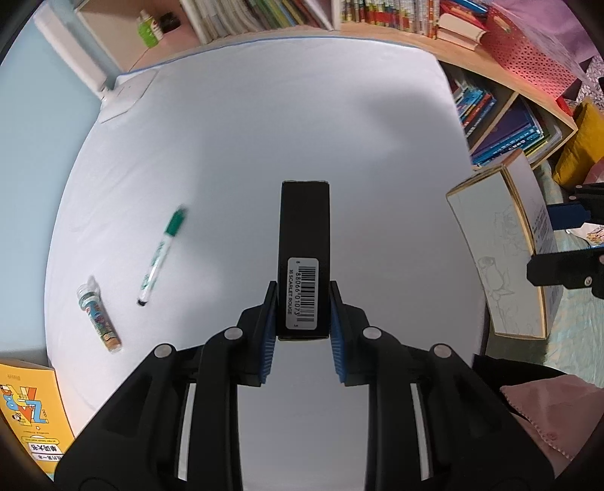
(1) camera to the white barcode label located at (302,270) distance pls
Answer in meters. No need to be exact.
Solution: About 0.10 m from the camera.
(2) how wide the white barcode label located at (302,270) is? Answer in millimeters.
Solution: My estimate is 13 mm.
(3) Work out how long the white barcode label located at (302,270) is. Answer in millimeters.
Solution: Roughly 31 mm at its longest.
